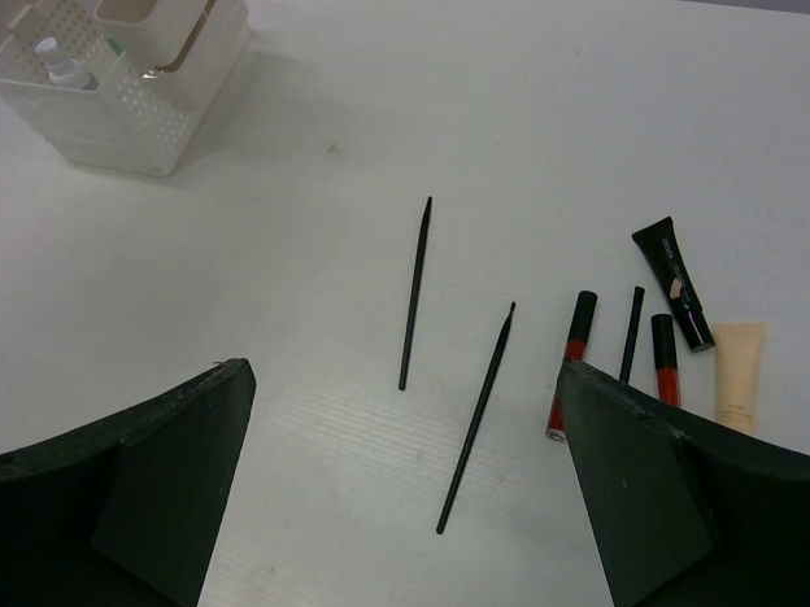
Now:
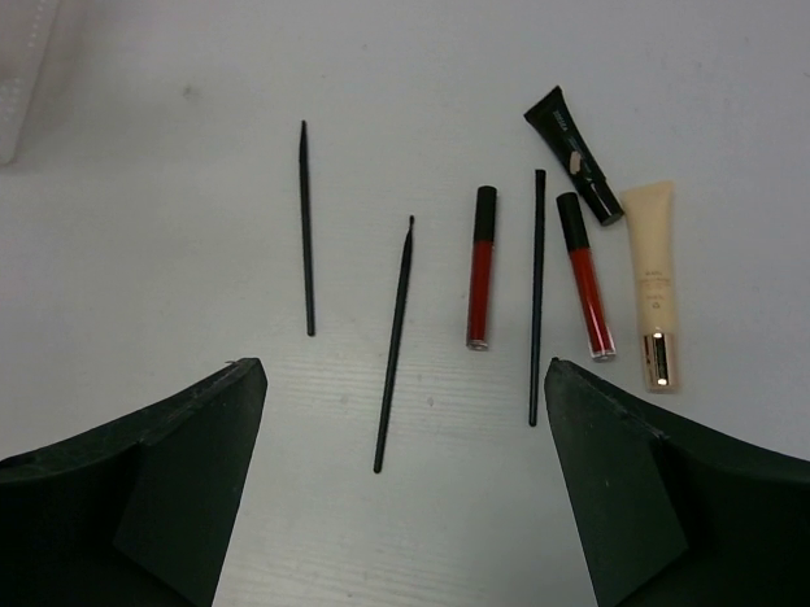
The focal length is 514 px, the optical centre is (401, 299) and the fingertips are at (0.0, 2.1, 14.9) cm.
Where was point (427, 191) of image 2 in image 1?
[532, 284]
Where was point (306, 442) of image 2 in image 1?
[377, 488]
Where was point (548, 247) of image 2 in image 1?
[637, 359]
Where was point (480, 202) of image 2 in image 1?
[580, 305]
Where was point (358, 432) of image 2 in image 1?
[428, 490]
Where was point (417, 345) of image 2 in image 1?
[498, 422]
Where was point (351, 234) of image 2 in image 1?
[455, 306]
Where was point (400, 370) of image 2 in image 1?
[478, 441]
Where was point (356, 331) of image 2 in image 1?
[443, 395]
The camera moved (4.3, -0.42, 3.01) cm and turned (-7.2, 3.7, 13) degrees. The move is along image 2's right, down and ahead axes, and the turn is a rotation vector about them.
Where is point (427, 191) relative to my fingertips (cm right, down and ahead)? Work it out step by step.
Match in image 1: (532, 284)
Lens distortion: small
Without the rotation = (532, 284) rotated by (7.2, -3.7, -13) degrees = (485, 194)
Shift in x = 485 − 427 = 58 px
Pixels from centre = 485 − 401 = 84 px
Depth = (focal length × move right − pixels from centre × move ahead) / shift = (514 × 4.3 − 84 × 3.01) / 58 = (2210.2 − 252.84) / 58 = 1957.36 / 58 = 33.7 cm
Right of the camera = (x − centre x) × depth / focal length = (427 − 401) × 33.7 / 514 = 1.7 cm
Down from the camera = (y − centre y) × depth / focal length = (191 − 299) × 33.7 / 514 = -7.1 cm
Offset = (right, down, depth) − fingertips = (1.7, -7.1, 33.7) − (0.0, 2.1, 14.9) = (1.7, -9.2, 18.8) cm
Between the fingers? no
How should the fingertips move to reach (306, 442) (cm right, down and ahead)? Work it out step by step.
Match in image 1: (377, 488)
Lens distortion: small
Without the rotation = (377, 488) rotated by (7.2, -3.7, -13) degrees = (380, 423)
Shift in x = 380 − 306 = 74 px
Pixels from centre = 380 − 401 = -21 px
Depth = (focal length × move right − pixels from centre × move ahead) / shift = (514 × 4.3 − (-21) × 3.01) / 74 = (2210.2 − (-63.21)) / 74 = 2273.41 / 74 = 30.7 cm
Right of the camera ≈ -5.7 cm
Down from the camera ≈ 8.7 cm
Offset = (right, down, depth) − fingertips = (-5.7, 8.7, 30.7) − (0.0, 2.1, 14.9) = (-5.7, 6.6, 15.8) cm
Between the fingers? no
